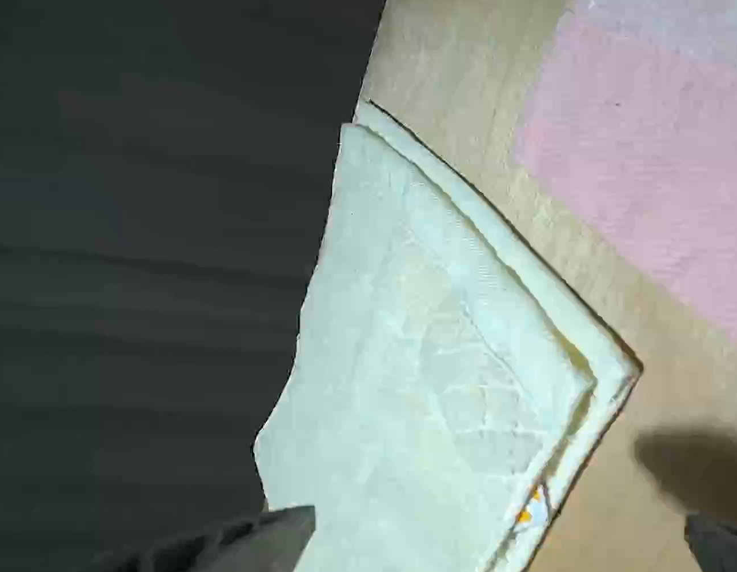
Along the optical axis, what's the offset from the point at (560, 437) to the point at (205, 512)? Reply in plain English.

It's 48.6 in farther away.

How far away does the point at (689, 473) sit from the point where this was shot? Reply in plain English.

5.0 in from the camera.

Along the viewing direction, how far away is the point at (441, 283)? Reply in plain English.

I'd estimate 10.0 in.

